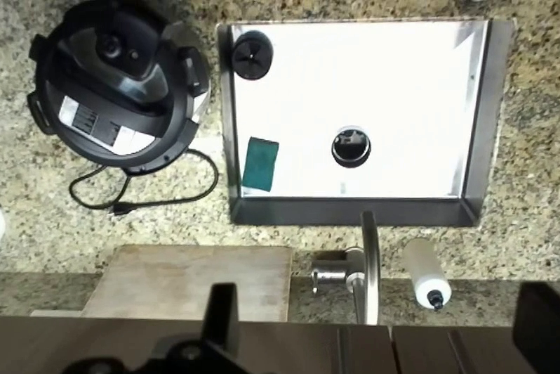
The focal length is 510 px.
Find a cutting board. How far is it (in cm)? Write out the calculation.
Pixel: (157, 282)
Edges: (100, 280), (289, 284)
Apparent size = √((289 − 100)² + (284 − 280)²) = 189 px
Real size ≈ 36.9 cm
Depth = focal length × real size / apparent size = 510 × 36.9 / 189 = 99.6 cm
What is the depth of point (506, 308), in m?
1.02
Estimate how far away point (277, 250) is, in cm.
108.2
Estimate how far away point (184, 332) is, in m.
0.46
